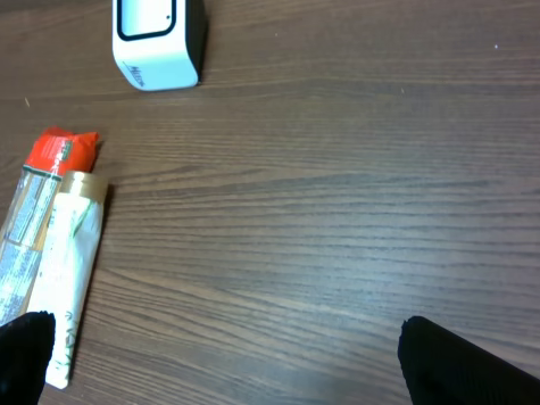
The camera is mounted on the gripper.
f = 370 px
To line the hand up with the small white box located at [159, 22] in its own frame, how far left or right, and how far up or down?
left 2.8 in, up 3.1 in
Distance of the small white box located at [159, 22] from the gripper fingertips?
roughly 14.5 in
